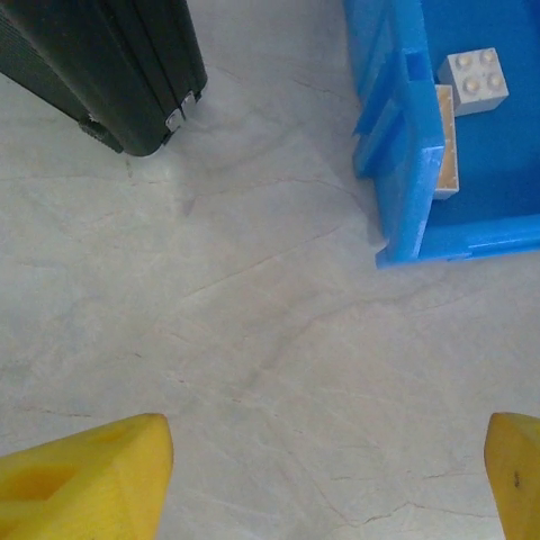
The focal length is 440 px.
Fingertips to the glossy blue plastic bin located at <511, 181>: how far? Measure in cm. The glossy blue plastic bin located at <511, 181> is 24.0 centimetres away.
